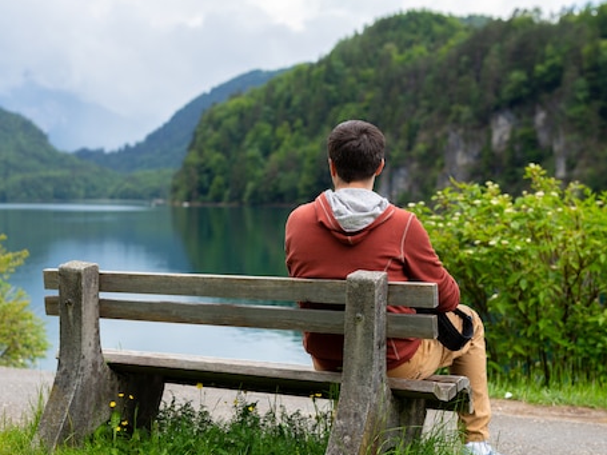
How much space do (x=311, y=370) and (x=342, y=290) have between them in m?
0.58

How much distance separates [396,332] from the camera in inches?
166

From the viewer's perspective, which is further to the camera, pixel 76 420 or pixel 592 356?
pixel 592 356

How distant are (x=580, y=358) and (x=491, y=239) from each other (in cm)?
150

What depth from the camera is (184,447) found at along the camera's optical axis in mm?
4887

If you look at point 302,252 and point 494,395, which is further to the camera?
point 494,395

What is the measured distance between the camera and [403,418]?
461cm

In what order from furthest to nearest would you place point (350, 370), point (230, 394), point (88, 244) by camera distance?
point (88, 244), point (230, 394), point (350, 370)

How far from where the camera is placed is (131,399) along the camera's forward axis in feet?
16.9

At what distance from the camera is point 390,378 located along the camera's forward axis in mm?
4434

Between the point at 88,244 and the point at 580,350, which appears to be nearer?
the point at 580,350

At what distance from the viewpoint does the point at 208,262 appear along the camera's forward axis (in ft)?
149

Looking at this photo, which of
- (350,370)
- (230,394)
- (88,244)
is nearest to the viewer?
(350,370)

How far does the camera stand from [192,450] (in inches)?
191

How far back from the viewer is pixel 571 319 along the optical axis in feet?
29.3

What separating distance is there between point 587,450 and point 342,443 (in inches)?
103

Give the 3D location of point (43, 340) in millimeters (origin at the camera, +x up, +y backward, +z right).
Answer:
(-1734, -13792, -3977)

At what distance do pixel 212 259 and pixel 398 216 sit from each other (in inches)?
1695

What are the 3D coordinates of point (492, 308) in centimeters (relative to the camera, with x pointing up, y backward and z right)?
(-81, -914, 189)

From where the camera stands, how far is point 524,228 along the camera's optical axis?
9.01 m

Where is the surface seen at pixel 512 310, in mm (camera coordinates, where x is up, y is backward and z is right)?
(-815, -9022, 2066)

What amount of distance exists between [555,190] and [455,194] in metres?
1.09

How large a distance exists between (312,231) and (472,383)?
1269 millimetres
